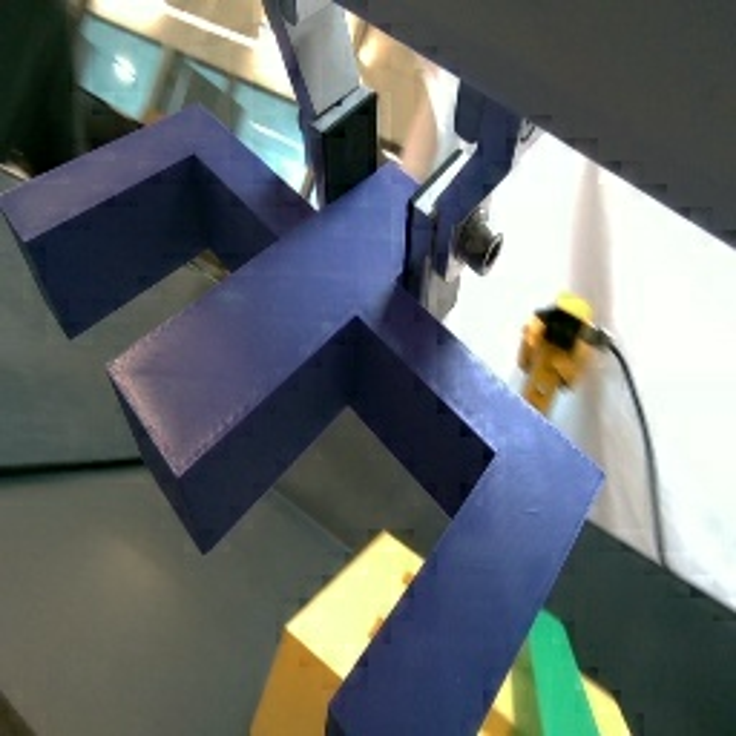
For this image, determine the depth of the surface at (x=133, y=711). I need it in cm.
=> 22.4 centimeters
Guess how far the surface at (x=424, y=251) is from the lens. I need it in cm.
=> 16.0 centimeters
In this picture, how far from the camera is the surface at (x=513, y=593), in cm?
=> 11.6 centimeters
Quick one: depth of the surface at (x=639, y=547), in cm?
=> 50.2 centimeters
Let me know the depth of the surface at (x=544, y=297). I need it in cm.
=> 60.4 centimeters
Estimate the extra distance from the camera to the surface at (x=536, y=372) compared with the surface at (x=432, y=311). I need it in cm.
=> 38.8 centimeters
